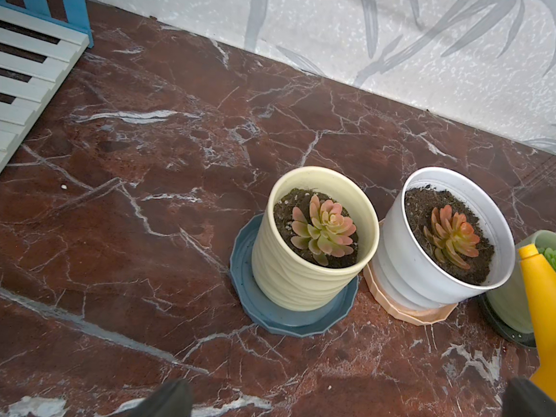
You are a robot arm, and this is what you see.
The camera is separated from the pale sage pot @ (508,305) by 14 inches.
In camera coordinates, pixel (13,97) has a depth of 15 inches.
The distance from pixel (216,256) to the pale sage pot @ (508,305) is 14 inches.
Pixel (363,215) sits 12 inches from the camera.
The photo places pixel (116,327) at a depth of 12 inches.
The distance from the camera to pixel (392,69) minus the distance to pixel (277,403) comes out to 12 inches.
